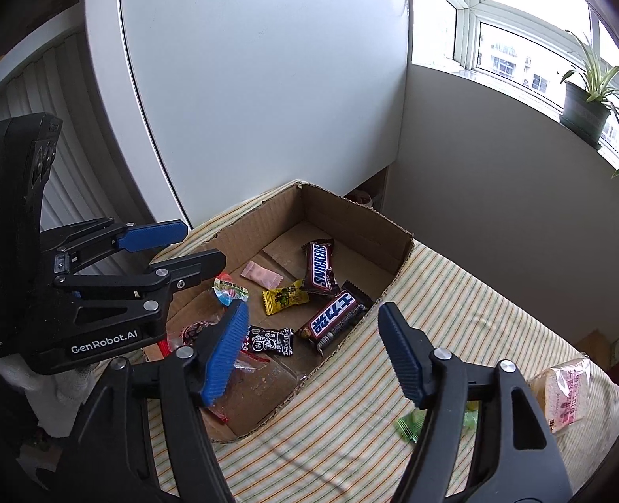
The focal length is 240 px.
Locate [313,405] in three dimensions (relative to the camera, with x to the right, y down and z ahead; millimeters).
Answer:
(3, 139, 188)

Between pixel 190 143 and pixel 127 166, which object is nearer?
pixel 127 166

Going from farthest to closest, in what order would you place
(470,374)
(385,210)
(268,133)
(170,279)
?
(385,210)
(268,133)
(170,279)
(470,374)

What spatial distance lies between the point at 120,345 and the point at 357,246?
0.263 meters

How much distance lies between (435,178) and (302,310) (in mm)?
600

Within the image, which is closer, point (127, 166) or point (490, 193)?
point (127, 166)

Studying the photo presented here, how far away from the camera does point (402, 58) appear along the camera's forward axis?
0.438 metres

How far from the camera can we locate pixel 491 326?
0.215 m

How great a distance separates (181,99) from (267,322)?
0.885ft

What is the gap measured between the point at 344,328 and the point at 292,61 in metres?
0.361

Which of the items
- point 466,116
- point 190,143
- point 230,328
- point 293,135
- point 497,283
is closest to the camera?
point 230,328

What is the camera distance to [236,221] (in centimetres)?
26.0

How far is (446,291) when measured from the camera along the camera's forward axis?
0.830ft

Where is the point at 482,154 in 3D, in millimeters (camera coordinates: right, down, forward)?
(443, -244, 473)

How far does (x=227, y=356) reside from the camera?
0.282ft

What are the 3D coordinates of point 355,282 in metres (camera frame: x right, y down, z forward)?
(0.051, 0.034, 0.269)

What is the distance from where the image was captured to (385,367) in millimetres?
207

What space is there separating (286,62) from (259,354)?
377mm

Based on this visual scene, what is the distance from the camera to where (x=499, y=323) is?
0.215 m

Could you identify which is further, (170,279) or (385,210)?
(385,210)

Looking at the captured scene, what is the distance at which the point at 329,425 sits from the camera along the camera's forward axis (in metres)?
0.174

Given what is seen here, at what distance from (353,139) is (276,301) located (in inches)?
15.86

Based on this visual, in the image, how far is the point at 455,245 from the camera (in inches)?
27.40
